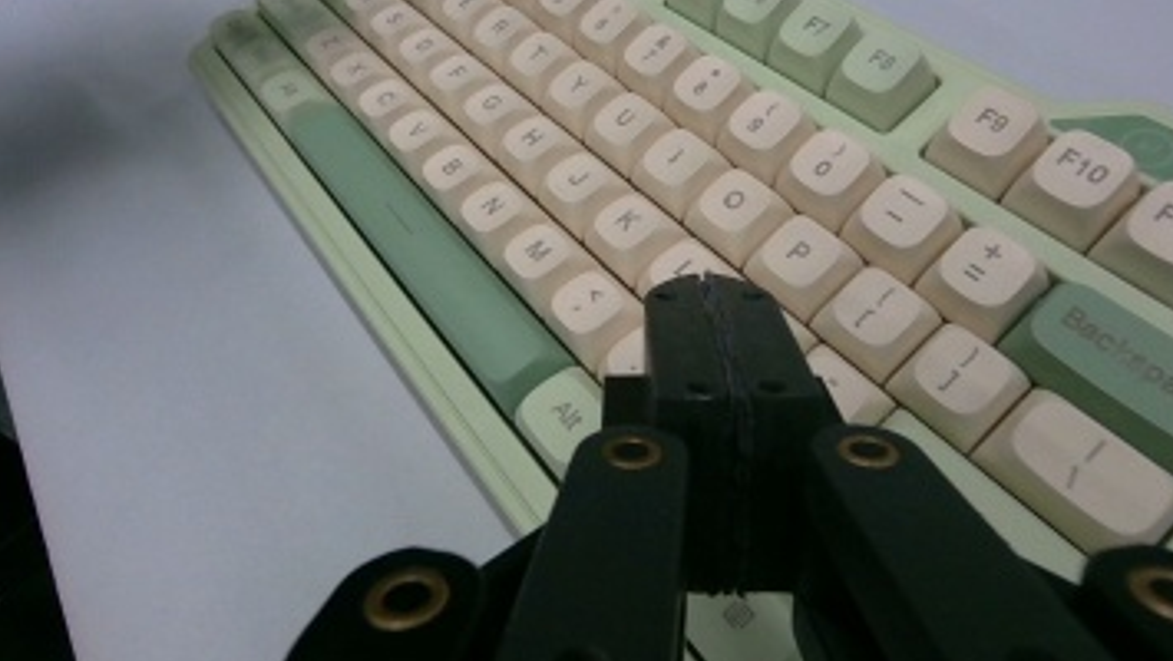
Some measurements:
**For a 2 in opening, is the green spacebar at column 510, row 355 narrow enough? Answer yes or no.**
Yes

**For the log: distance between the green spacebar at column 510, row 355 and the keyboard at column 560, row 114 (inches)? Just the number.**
2.7

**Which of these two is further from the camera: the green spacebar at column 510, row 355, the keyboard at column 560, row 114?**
keyboard

